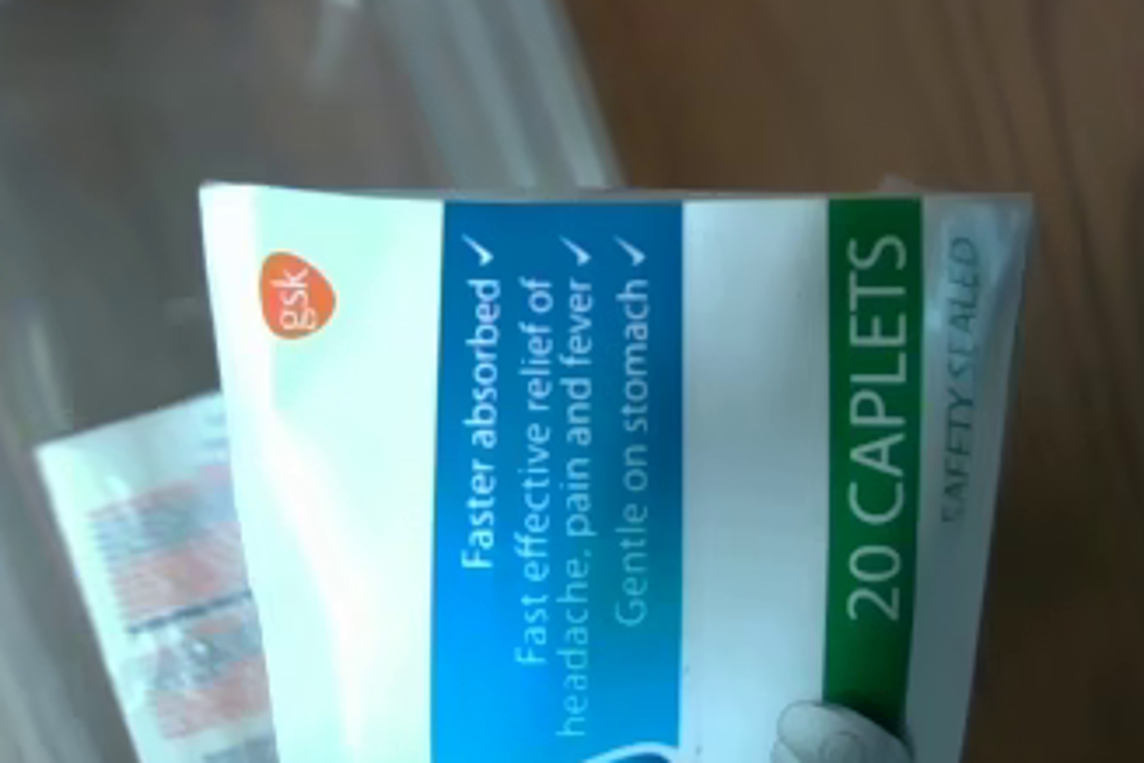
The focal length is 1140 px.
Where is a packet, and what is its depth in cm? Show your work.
Location: (620, 414)
Edges: (268, 645), (974, 655)
Span in pixels = √((974 − 268)² + (655 − 645)²) = 706 px
Physical span ≈ 4.5 cm
Depth = focal length × physical span / span in pixels = 1140 × 4.5 / 706 = 7.3 cm
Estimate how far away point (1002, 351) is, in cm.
7.1
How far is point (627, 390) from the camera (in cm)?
6.9
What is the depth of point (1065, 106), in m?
0.339
